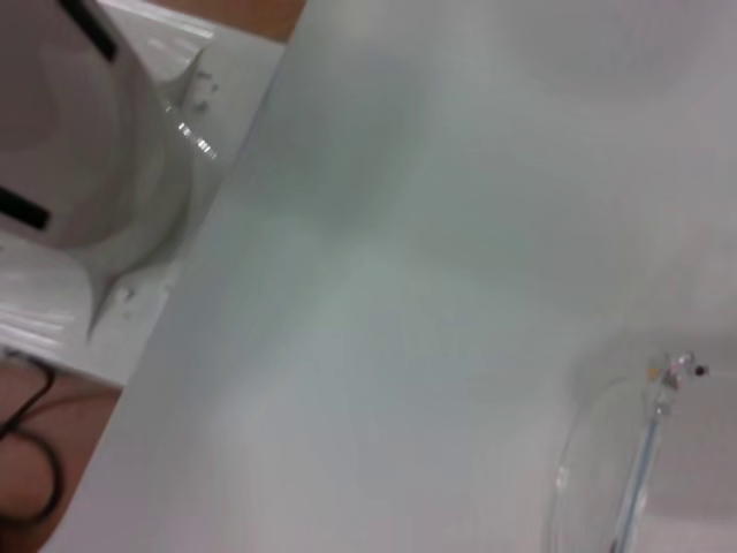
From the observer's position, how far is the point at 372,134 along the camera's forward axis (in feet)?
0.755

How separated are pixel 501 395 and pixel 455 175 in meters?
0.073

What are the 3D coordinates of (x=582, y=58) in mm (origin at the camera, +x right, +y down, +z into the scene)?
(69, -74, 234)

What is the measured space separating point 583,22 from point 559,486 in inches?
5.97

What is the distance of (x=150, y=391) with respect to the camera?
218 mm

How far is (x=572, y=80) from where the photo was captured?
234mm

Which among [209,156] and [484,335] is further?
[209,156]

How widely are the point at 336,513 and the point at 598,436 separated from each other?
8.5cm

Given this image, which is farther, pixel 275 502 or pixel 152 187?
pixel 152 187

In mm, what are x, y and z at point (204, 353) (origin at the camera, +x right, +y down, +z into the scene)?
(-54, 23, 220)

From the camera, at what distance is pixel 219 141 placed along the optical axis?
1.975 ft

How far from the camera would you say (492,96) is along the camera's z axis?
0.763 feet

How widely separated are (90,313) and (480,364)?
0.470 m

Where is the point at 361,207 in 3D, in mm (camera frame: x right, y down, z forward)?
(-5, -23, 227)

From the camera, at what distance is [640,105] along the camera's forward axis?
23.3cm

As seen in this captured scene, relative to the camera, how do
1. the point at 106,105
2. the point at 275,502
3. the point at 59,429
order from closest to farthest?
1. the point at 275,502
2. the point at 106,105
3. the point at 59,429

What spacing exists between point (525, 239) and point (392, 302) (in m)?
0.048

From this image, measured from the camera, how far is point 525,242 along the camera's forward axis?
0.227 metres

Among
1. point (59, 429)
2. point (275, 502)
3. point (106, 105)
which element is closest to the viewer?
point (275, 502)

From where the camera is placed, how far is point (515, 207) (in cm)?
22.9

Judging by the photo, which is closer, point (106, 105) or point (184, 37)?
point (106, 105)

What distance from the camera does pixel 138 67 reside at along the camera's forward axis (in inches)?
19.36

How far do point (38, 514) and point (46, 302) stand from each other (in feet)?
0.859
